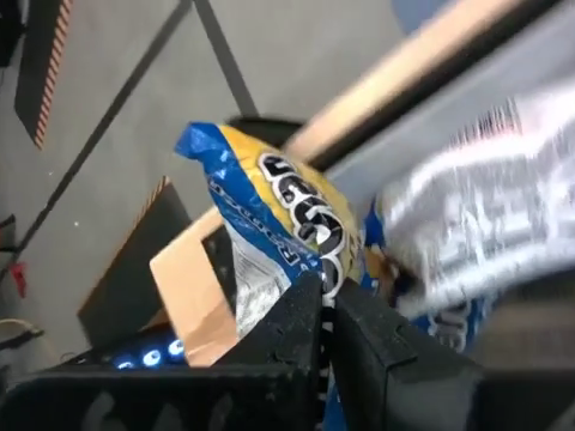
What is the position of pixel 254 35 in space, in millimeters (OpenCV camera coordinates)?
(-111, -605, 1302)

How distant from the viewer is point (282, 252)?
115 millimetres

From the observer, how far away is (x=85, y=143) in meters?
2.205

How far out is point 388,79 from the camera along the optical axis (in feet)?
0.635

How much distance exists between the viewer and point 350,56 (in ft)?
3.572

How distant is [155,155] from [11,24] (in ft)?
5.873

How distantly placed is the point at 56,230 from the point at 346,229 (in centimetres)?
301.9

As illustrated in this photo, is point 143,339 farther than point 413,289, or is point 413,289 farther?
point 143,339

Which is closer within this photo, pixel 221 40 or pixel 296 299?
pixel 296 299

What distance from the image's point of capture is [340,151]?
0.204m

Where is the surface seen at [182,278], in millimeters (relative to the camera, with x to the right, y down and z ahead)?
(-90, 54, 331)

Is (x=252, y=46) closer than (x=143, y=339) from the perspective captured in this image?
Yes

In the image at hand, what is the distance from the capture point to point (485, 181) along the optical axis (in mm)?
101

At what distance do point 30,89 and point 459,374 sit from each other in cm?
328.3

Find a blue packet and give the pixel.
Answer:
(273, 228)

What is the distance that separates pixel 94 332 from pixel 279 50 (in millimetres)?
2130

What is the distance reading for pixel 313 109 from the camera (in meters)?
1.191

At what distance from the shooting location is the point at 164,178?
174.0cm
